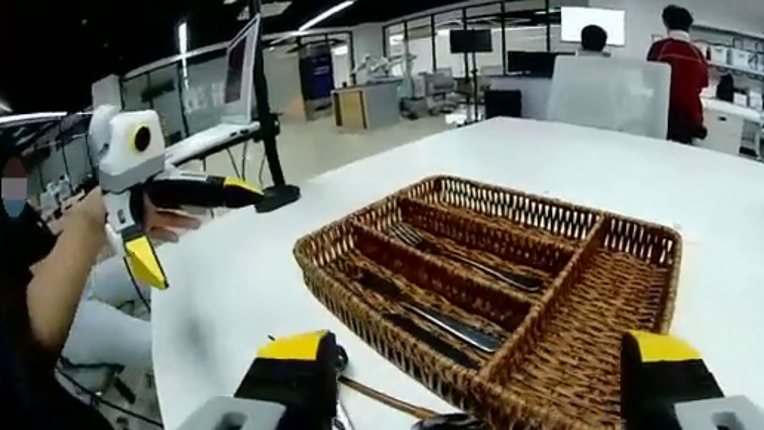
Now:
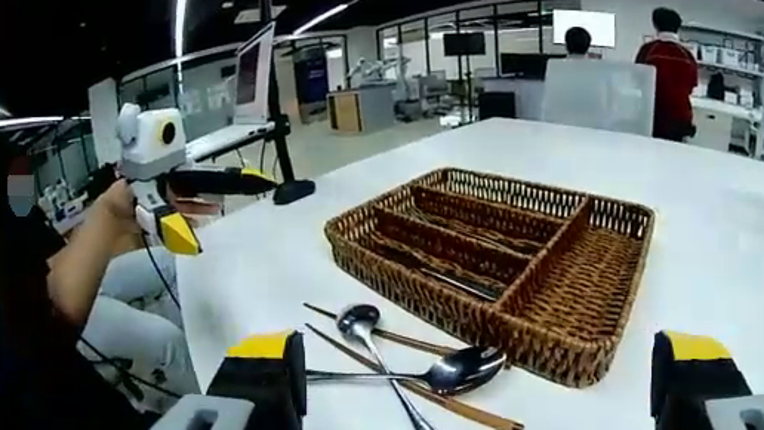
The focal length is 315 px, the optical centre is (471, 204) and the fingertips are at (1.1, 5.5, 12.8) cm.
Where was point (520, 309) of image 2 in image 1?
[517, 363]
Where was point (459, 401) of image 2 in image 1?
out of view
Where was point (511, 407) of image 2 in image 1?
out of view
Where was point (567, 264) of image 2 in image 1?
[577, 300]
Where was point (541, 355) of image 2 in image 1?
out of view
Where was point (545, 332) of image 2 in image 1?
[546, 413]
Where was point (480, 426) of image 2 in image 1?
out of view
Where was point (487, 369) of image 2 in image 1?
out of view
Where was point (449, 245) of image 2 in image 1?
[435, 275]
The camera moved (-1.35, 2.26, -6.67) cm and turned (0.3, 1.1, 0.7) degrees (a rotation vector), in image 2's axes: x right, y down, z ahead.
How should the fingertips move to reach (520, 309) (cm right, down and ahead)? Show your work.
Same point in image 1: (517, 363)
Lens distortion: too large to triangulate
Depth by eye ≈ 28.0 cm
Right of the camera ≈ 4.6 cm
Down from the camera ≈ 9.8 cm
Offset = (right, down, depth) − fingertips = (4.6, 9.8, 28.0) − (1.1, 5.5, 12.8) = (3.5, 4.3, 15.2) cm
If I closed now, would that point be between the fingertips? no
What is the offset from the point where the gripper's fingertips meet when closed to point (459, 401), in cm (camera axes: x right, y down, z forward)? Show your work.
Same point in image 1: out of view, so can't triangulate
Depth by eye ≈ 20.5 cm
Right of the camera ≈ -0.9 cm
Down from the camera ≈ 15.0 cm
Offset = (right, down, depth) − fingertips = (-0.9, 15.0, 20.5) − (1.1, 5.5, 12.8) = (-2.0, 9.5, 7.7) cm
If I closed now, would that point be between the fingertips? no
